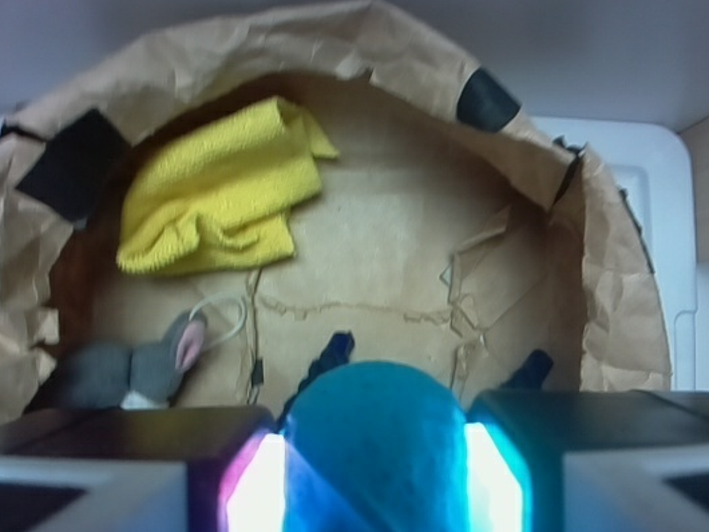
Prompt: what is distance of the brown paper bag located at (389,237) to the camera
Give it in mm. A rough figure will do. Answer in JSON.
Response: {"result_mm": 240}

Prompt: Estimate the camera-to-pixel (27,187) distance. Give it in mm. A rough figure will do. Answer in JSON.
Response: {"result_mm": 143}

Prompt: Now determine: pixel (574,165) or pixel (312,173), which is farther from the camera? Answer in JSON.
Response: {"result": "pixel (312,173)"}

